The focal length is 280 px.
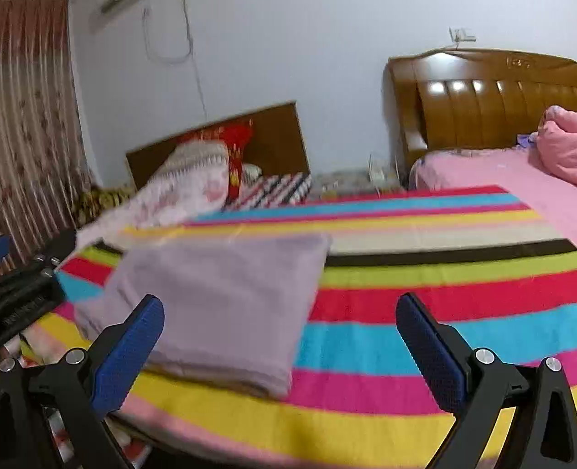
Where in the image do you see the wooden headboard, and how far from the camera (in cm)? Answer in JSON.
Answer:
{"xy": [502, 95], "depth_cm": 107.5}

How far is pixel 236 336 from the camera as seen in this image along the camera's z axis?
244 mm

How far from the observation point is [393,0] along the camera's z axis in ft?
3.77

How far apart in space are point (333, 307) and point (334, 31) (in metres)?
1.66

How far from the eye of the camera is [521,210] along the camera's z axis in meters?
0.40

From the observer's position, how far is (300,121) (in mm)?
1653

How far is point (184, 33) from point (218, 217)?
5.587ft

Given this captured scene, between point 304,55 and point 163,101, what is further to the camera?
point 163,101

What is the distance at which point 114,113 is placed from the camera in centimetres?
196.4

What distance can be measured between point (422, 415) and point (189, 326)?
23.0 cm

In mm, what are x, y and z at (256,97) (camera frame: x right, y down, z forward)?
(-203, -878, 1649)

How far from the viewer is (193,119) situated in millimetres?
1826

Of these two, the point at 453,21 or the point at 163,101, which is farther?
the point at 163,101

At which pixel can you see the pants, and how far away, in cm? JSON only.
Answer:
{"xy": [214, 304], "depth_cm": 29.0}

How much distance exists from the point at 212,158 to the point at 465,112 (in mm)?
1416

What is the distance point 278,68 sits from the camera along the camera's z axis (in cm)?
153.2

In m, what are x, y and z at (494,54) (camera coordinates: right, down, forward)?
(1.197, -1.004, 1.029)

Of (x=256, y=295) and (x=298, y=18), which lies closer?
(x=256, y=295)

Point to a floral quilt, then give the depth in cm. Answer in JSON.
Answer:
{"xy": [178, 195], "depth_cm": 142.5}

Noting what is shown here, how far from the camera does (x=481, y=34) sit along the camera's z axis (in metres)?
1.06

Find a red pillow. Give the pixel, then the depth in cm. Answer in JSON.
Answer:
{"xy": [237, 154], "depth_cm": 158.9}
